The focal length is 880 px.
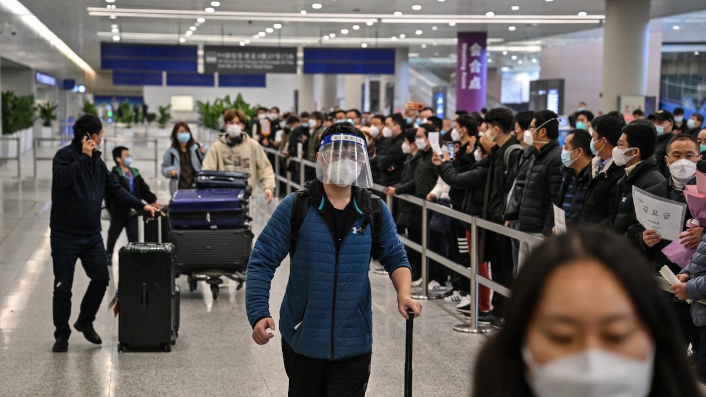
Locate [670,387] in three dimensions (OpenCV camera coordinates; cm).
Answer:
(38, 23, 106)

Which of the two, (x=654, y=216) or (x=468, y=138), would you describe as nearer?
(x=654, y=216)

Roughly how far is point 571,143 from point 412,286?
3484 millimetres

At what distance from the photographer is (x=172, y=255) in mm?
6605

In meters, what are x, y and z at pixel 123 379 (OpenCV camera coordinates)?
(-1.50, 1.19, 5.77)

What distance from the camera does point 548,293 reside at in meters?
1.00

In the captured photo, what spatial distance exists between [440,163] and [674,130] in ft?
19.3

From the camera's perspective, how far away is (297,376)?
357 centimetres

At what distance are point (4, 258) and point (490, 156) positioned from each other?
19.7 ft

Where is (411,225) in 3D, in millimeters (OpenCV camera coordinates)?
(587, 272, 8836)

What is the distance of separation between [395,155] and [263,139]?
9.80 m

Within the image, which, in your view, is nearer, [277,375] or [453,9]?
[277,375]

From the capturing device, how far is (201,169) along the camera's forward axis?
9.47m

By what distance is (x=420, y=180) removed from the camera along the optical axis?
878 centimetres

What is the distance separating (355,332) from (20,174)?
64.7ft

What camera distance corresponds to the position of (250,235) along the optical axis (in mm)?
8172

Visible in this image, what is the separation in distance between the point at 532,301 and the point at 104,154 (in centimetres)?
2676

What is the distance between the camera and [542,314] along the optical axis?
1.00m

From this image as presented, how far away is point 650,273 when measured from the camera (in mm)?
1013

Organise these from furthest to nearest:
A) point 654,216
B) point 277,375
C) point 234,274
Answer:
point 234,274 → point 277,375 → point 654,216

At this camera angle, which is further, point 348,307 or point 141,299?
point 141,299

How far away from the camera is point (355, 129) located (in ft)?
12.6

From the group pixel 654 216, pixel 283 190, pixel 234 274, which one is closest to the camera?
pixel 654 216
